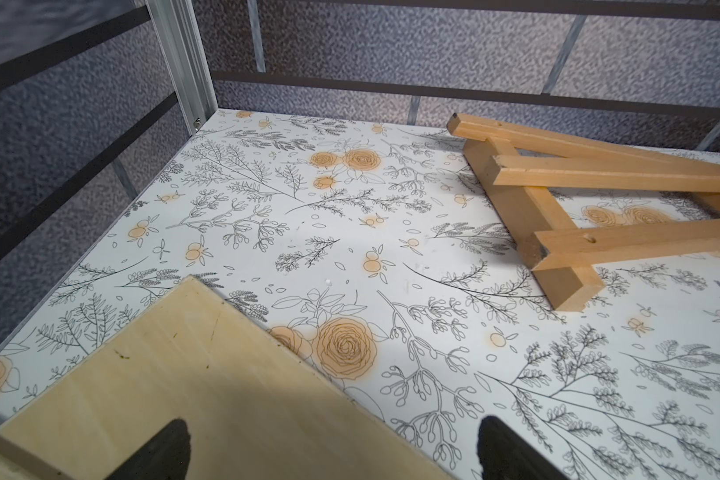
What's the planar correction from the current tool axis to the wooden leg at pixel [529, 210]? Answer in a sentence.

The horizontal and vertical correction to target the wooden leg at pixel [529, 210] is 15 cm to the right and 2 cm up.

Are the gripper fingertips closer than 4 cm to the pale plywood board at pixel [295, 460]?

No

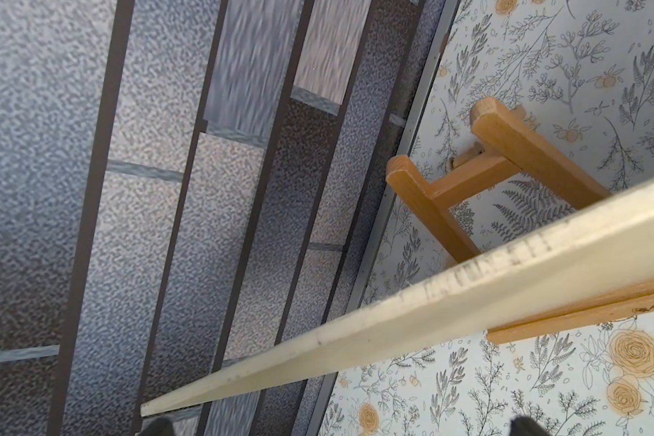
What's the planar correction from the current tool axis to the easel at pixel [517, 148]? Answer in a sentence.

The horizontal and vertical correction to target the easel at pixel [517, 148] is 11 cm to the right and 2 cm up.

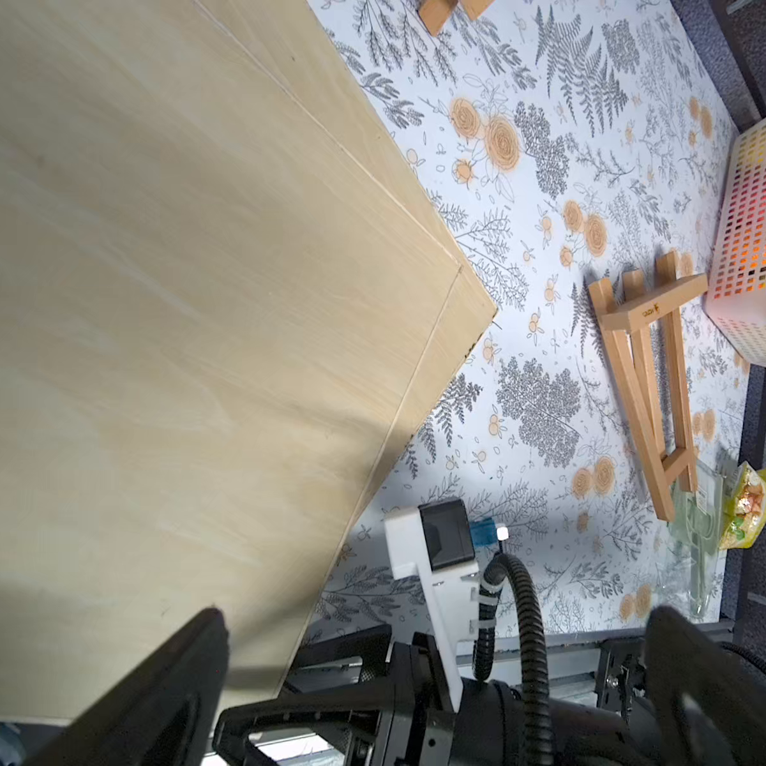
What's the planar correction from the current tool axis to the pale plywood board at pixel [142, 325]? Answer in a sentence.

The horizontal and vertical correction to target the pale plywood board at pixel [142, 325] is 14 cm to the left and 2 cm up.

